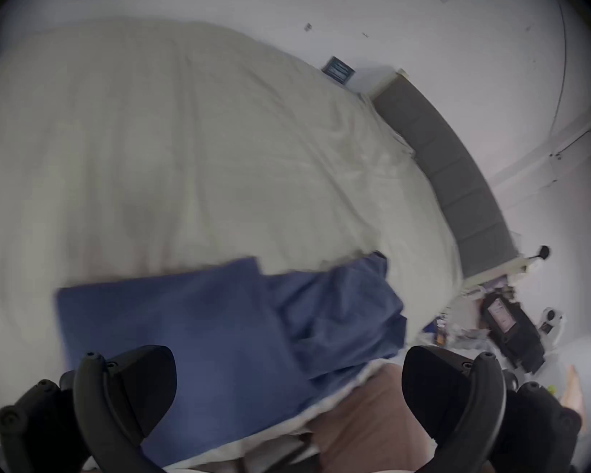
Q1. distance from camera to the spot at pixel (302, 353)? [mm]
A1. Roughly 212 millimetres from the viewpoint.

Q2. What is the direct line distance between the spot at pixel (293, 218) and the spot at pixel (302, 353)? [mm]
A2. They're about 181 millimetres apart.

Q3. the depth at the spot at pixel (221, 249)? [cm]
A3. The depth is 21.4 centimetres.

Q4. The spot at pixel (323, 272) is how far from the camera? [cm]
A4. It's about 28.1 centimetres away.

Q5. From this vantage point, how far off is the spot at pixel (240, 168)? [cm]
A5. I'd estimate 27.1 centimetres.

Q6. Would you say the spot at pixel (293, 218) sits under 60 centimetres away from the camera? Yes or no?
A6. Yes

